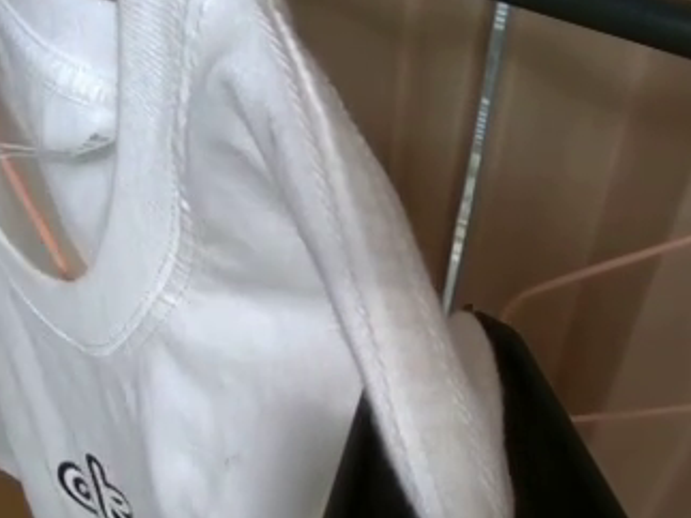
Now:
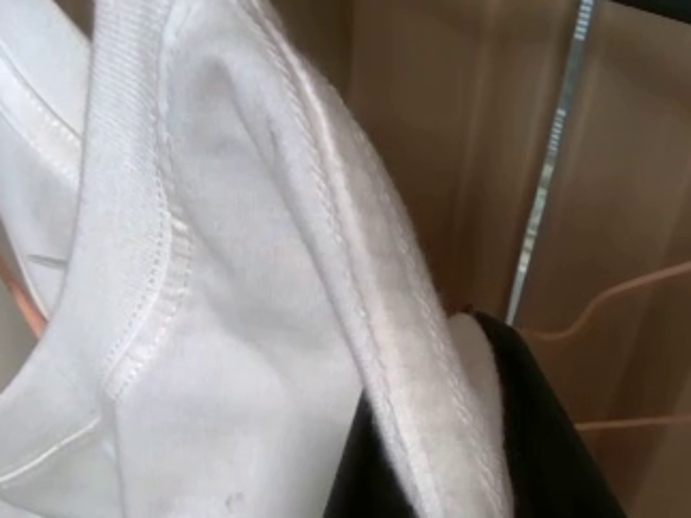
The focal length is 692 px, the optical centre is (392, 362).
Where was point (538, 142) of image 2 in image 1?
[462, 135]
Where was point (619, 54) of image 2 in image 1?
[534, 58]
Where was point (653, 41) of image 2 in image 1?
[569, 42]
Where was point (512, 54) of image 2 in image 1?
[432, 54]
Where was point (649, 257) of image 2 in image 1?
[573, 256]
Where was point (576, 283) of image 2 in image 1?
[504, 282]
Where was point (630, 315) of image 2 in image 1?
[557, 313]
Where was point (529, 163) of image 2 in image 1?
[453, 164]
